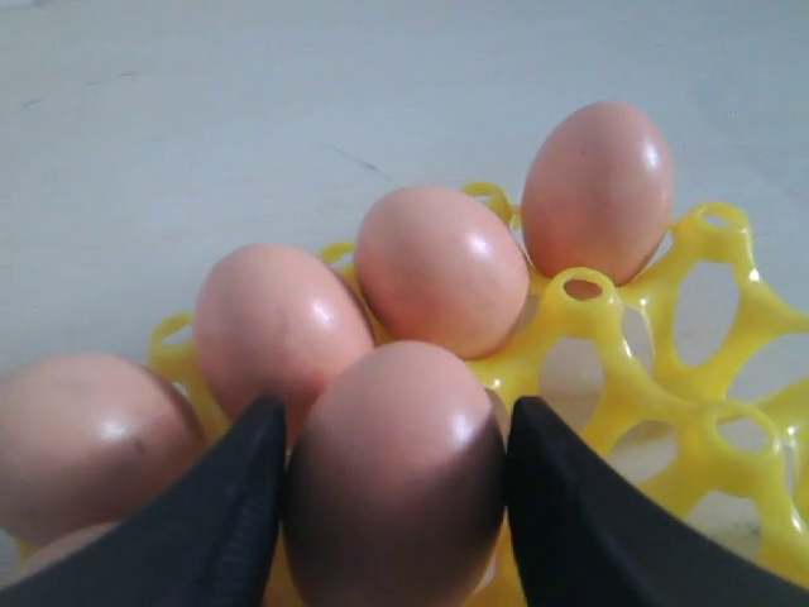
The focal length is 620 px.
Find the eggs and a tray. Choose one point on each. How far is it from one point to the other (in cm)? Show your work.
Eggs: at (441, 268), depth ≈ 15.1 cm
Tray: at (708, 367), depth ≈ 17.7 cm
Offset across the image ≈ 8.2 cm
Depth offset = 17.7 - 15.1 = 2.6 cm
Straight-line distance = sqrt(offset across the image^2 + depth offset^2) = sqrt(8.2^2 + 2.6^2) = 8.6 cm
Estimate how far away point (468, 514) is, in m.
0.10
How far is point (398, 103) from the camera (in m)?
0.31
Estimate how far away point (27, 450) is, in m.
0.12
